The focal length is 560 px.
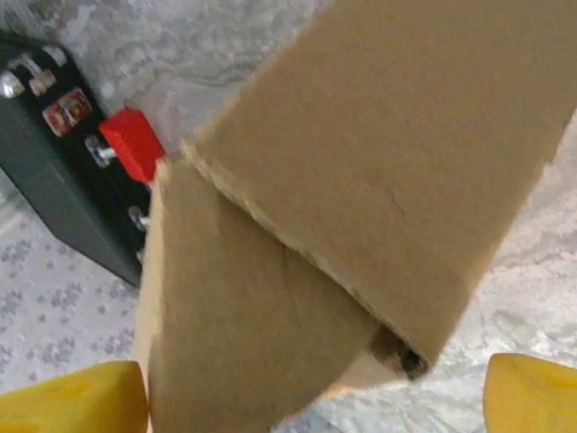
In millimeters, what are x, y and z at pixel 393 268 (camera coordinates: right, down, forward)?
(18, 9, 97)

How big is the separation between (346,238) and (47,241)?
0.924m

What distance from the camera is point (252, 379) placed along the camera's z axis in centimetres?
9.1

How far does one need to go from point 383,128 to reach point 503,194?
0.029 metres

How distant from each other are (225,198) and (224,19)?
25.5 cm

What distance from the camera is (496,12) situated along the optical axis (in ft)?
0.406

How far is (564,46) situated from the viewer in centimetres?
12.9

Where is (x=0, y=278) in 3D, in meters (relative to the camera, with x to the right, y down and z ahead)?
(-0.448, 0.095, 0.889)

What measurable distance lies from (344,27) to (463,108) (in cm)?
3.0

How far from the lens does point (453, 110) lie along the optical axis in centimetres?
11.2

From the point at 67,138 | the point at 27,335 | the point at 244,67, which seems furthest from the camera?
the point at 27,335

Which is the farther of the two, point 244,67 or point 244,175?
point 244,67

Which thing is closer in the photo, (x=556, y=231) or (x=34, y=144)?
(x=556, y=231)

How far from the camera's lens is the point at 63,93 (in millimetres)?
490

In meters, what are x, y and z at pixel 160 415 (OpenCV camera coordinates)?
(-0.019, 0.030, 0.086)

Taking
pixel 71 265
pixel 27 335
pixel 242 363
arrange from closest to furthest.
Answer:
1. pixel 242 363
2. pixel 27 335
3. pixel 71 265

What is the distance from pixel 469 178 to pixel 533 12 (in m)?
0.051

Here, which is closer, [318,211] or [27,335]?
[318,211]

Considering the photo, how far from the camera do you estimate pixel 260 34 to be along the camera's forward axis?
311mm

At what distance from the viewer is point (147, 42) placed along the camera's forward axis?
393 mm

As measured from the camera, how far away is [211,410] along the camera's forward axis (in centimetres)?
8.8

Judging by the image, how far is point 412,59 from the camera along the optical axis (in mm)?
112

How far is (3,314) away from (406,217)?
89.8 cm
